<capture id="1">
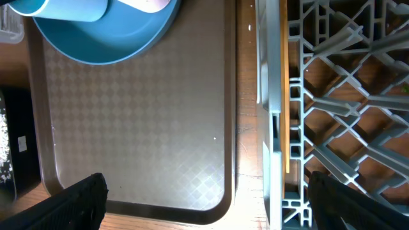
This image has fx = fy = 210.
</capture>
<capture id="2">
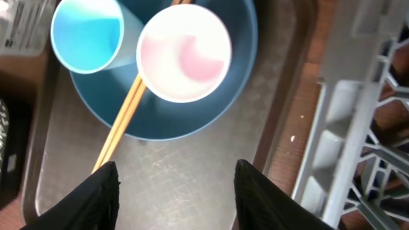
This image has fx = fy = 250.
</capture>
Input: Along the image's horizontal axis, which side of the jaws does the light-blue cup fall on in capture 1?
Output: Left
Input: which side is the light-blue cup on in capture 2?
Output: Left
